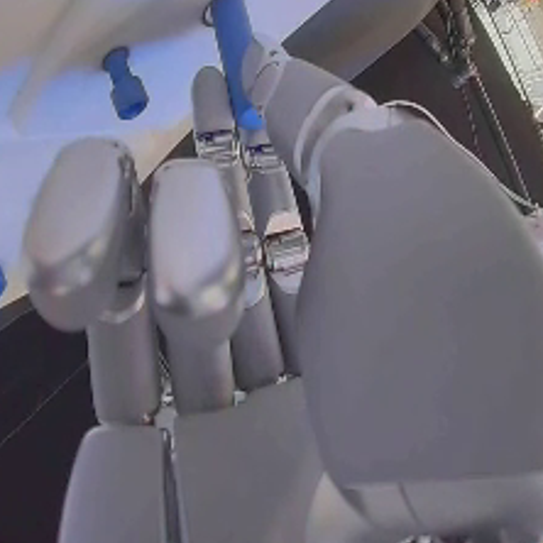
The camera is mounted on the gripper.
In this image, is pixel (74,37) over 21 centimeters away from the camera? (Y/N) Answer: N
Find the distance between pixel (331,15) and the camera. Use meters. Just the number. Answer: 0.231
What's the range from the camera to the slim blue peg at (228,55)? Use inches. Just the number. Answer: 4.7
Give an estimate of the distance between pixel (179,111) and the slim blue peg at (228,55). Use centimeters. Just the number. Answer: 9.9
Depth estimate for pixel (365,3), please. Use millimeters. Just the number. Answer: 252
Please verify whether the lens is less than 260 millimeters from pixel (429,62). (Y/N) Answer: N
